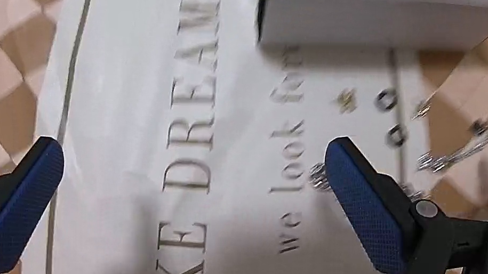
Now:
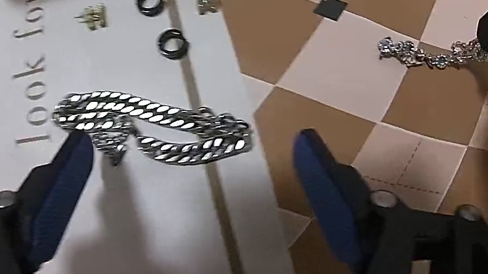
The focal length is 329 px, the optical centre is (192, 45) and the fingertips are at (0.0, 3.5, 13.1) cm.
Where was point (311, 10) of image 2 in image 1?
[470, 126]
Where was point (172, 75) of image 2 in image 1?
[392, 157]
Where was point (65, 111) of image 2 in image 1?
[319, 173]
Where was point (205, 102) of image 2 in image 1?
[408, 180]
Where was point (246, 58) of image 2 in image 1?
[434, 155]
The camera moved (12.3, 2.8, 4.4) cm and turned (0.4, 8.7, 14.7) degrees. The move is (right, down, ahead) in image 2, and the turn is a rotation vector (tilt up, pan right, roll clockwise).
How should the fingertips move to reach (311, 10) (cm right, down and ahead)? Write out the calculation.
In image 1: (470, 126)
Lens distortion: too large to triangulate
Estimated depth ≈ 15.2 cm
Right of the camera ≈ 5.8 cm
Down from the camera ≈ -1.7 cm
Offset = (right, down, depth) - fingertips = (5.8, -1.7, 15.2) - (0.0, 3.5, 13.1) = (5.8, -5.2, 2.1) cm
Between the fingers? no
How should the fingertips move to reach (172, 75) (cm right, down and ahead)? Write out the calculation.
In image 1: (392, 157)
Lens distortion: too large to triangulate
Estimated depth ≈ 14.5 cm
Right of the camera = (x - centre x) * depth / focal length = (172 - 192) * 14.5 / 329 = -0.9 cm
Down from the camera = (y - centre y) * depth / focal length = (75 - 45) * 14.5 / 329 = 1.3 cm
Offset = (right, down, depth) - fingertips = (-0.9, 1.3, 14.5) - (0.0, 3.5, 13.1) = (-0.9, -2.2, 1.4) cm
Between the fingers? no
